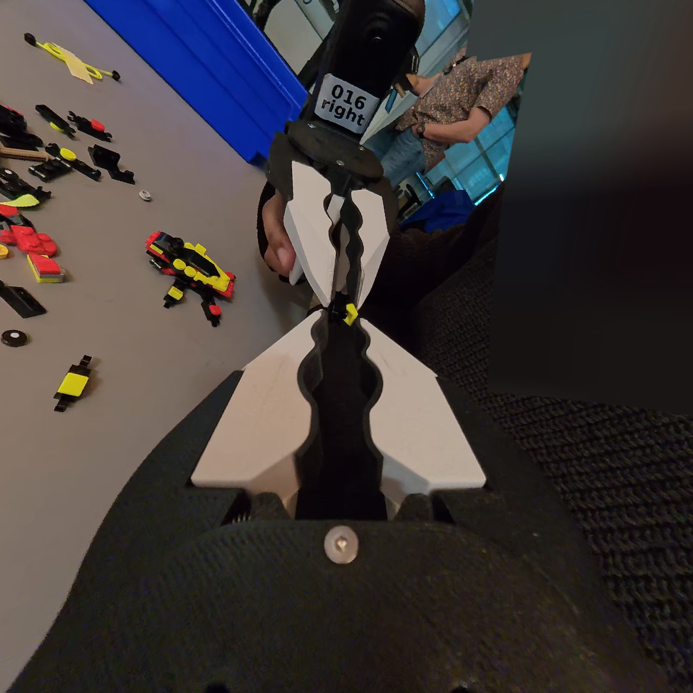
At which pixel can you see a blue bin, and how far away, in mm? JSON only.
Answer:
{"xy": [209, 74], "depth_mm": 360}

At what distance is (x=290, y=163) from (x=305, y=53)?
19.593 feet

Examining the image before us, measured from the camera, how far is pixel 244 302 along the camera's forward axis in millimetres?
272

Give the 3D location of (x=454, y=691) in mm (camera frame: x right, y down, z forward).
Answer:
(14, 45, 38)

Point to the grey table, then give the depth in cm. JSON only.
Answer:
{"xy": [157, 356], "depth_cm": 18.5}

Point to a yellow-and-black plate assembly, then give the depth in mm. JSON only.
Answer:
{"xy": [73, 382], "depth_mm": 137}

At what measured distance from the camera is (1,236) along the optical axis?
0.148 meters

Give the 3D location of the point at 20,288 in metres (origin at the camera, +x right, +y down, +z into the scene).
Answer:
(-0.164, -0.029, 0.146)

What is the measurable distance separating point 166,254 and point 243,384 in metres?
0.170

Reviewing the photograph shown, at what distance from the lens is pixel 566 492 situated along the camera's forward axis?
124 millimetres

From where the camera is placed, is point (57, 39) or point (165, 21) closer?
point (57, 39)

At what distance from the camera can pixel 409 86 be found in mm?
1809

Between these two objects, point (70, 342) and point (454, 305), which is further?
point (454, 305)

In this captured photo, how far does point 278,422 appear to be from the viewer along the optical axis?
0.078 meters

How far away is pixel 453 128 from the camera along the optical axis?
6.085 feet

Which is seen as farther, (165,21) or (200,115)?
(200,115)

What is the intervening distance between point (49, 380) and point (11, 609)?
88 mm

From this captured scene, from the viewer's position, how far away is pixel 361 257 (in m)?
0.160

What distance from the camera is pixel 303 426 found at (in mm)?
77

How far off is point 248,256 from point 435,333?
212 millimetres
